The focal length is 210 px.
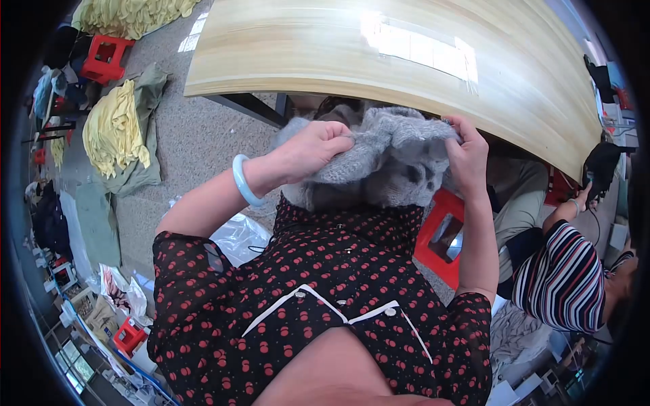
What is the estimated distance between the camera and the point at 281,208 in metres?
0.505

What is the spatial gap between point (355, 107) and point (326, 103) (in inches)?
3.25

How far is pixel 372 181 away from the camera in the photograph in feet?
1.233

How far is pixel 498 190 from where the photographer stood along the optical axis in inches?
28.51

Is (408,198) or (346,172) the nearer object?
(346,172)

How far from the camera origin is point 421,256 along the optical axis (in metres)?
0.947

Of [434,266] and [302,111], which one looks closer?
[434,266]

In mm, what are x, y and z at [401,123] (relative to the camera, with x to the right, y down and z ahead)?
(105, -107, 262)

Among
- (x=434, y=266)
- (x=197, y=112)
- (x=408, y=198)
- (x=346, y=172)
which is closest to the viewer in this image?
(x=346, y=172)

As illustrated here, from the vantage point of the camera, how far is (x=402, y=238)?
425 mm

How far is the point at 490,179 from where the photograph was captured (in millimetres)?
737

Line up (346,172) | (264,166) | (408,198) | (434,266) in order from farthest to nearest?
(434,266) > (408,198) > (346,172) > (264,166)

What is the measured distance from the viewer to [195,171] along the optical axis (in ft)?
3.457

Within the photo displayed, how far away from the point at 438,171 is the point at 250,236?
99.9 centimetres

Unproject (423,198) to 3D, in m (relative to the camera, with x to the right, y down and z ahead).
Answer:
(0.227, -0.007, 0.443)

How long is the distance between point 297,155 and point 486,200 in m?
0.261

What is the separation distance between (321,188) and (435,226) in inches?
31.31

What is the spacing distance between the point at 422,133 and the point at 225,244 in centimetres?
113.7

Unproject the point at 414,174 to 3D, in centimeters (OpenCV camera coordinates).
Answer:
(17.9, -5.4, 39.0)

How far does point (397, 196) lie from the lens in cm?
36.1

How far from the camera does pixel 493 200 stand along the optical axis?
2.455 feet

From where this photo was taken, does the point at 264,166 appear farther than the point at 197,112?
No

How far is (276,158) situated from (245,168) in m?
0.040
